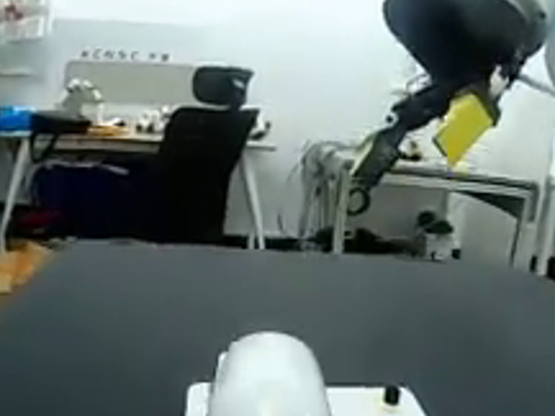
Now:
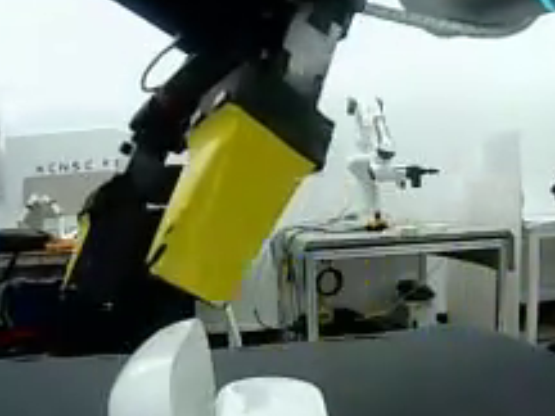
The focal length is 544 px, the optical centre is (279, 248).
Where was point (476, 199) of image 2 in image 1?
[508, 145]
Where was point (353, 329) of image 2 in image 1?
[372, 249]
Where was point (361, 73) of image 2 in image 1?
hidden
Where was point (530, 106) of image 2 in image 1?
out of view
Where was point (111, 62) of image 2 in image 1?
out of view
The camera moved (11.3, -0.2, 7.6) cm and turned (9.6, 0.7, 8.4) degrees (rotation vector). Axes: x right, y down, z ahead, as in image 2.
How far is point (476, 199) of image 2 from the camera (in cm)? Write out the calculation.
Same point in image 1: (508, 145)
Lens distortion: too large to triangulate
Depth by eye ~ 306.9 cm
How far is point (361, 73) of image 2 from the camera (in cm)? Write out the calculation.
Same point in image 1: hidden, so can't triangulate
Depth by eye ~ 310.9 cm
